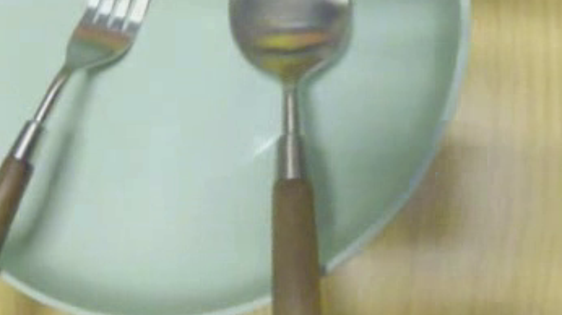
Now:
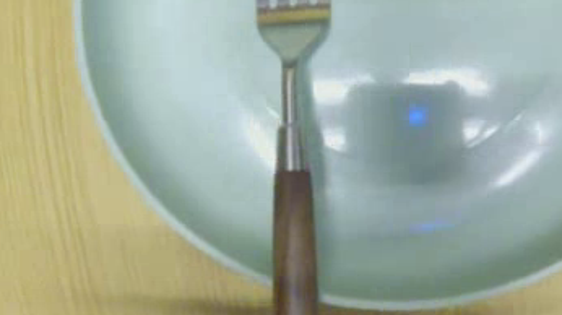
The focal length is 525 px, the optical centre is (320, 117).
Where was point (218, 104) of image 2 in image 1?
[4, 92]
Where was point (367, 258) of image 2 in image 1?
[65, 248]
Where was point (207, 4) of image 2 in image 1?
[24, 10]
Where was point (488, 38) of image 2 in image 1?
[221, 79]
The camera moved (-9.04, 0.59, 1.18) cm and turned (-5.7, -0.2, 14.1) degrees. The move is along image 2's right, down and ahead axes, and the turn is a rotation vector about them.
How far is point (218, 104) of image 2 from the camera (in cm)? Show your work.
Same point in image 1: (4, 92)
Lens distortion: too large to triangulate
Depth by eye ~ 16.3 cm
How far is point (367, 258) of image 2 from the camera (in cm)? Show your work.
Same point in image 1: (65, 248)
Lens distortion: too large to triangulate
Depth by eye ~ 15.7 cm
